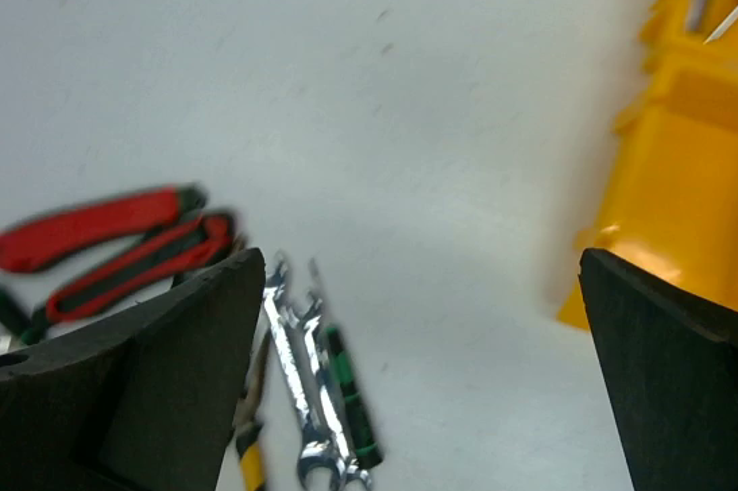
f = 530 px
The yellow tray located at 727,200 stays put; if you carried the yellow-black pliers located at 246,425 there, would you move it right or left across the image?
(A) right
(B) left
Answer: (A) right
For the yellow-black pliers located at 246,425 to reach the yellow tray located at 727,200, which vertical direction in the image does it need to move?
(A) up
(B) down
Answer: (A) up
